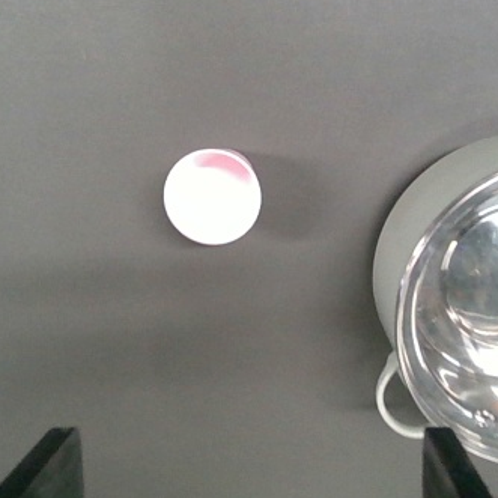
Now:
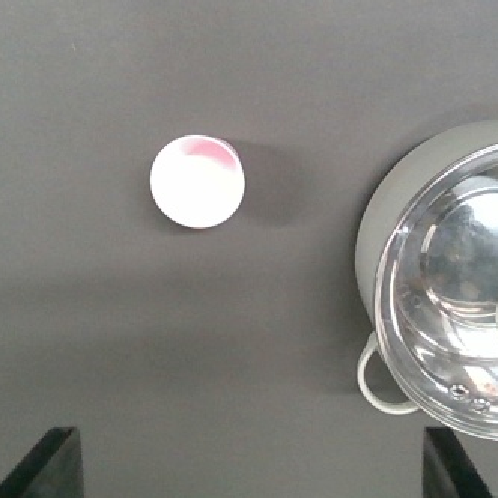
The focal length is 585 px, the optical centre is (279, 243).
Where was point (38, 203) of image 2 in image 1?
[46, 215]
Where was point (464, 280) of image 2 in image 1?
[485, 297]
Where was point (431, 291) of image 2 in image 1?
[451, 309]
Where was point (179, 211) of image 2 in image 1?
[192, 226]
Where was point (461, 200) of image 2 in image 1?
[483, 216]
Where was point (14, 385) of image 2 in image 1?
[20, 401]
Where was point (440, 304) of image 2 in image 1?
[460, 323]
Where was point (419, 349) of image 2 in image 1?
[441, 371]
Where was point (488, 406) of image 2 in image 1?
out of view
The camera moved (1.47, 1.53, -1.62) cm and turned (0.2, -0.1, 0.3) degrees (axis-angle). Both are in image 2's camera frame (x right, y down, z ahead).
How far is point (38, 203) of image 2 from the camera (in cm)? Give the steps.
Match in image 1: (46, 215)
Lens distortion: small
With the camera's turn undone = (46, 215) rotated by (-0.2, 0.1, -0.3) degrees = (47, 218)
Parallax in y = 218 - 203 = 15 px
Pixels from centre = 218 - 243 = -25 px
Depth = (focal length * move down - pixels from centre * move ahead) / parallax = (585 * 1.53 - (-25) * (-1.62)) / 15 = (895.05 - 40.5) / 15 = 854.55 / 15 = 57.0 cm
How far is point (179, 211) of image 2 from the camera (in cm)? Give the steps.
Match in image 1: (192, 226)
Lens distortion: small
With the camera's turn undone = (192, 226) rotated by (-0.2, 0.1, -0.3) degrees = (193, 229)
Parallax in y = 229 - 211 = 18 px
Pixels from centre = 229 - 243 = -14 px
Depth = (focal length * move down - pixels from centre * move ahead) / parallax = (585 * 1.53 - (-14) * (-1.62)) / 18 = (895.05 - 22.68) / 18 = 872.37 / 18 = 48.5 cm
